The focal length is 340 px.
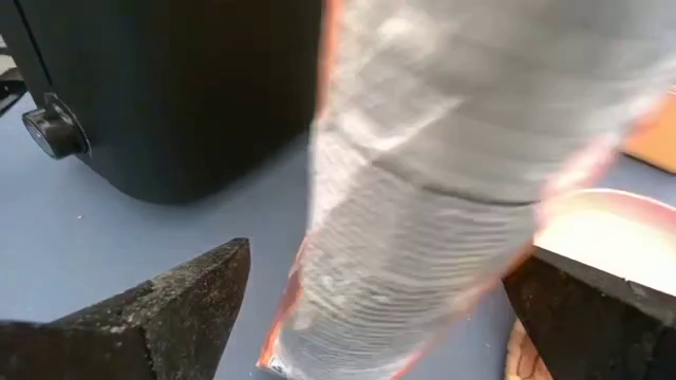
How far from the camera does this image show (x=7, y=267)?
19.3cm

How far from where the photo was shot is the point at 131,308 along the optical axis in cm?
6.1

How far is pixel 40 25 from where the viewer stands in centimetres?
15.9

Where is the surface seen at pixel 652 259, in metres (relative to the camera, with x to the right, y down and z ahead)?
(0.229, 0.049, 0.245)

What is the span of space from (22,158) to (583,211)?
418 millimetres

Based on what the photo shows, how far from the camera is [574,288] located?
0.244 ft

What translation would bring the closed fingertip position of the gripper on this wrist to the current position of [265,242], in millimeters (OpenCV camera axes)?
(-60, 15, 120)

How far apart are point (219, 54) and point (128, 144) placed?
75 millimetres

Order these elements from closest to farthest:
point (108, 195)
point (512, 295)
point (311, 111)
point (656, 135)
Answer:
point (512, 295), point (108, 195), point (311, 111), point (656, 135)

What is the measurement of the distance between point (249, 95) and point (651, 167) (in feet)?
1.42

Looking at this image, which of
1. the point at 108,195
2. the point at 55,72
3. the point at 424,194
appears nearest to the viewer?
the point at 424,194

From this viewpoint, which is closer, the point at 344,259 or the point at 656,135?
the point at 344,259

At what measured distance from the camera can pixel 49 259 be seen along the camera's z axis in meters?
0.20

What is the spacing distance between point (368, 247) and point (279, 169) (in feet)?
0.75

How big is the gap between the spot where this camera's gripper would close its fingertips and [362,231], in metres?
0.05

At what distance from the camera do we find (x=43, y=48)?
6.66 inches

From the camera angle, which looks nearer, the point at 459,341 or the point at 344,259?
the point at 344,259

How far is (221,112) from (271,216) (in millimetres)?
80

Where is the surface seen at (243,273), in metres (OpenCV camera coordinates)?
(-0.028, 0.024, 0.099)

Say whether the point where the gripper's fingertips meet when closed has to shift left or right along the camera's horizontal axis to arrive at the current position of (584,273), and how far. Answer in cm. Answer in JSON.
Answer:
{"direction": "right", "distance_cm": 4.5}

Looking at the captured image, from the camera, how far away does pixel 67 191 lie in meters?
0.23

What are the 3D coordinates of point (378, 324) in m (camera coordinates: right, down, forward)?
(0.009, 0.029, 0.075)

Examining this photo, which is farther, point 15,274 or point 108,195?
point 108,195

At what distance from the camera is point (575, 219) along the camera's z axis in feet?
0.81

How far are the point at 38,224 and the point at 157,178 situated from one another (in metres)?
0.08

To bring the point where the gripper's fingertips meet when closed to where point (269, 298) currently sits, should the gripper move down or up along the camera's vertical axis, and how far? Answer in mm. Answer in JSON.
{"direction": "down", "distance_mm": 45}

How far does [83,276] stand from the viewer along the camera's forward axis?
195 mm
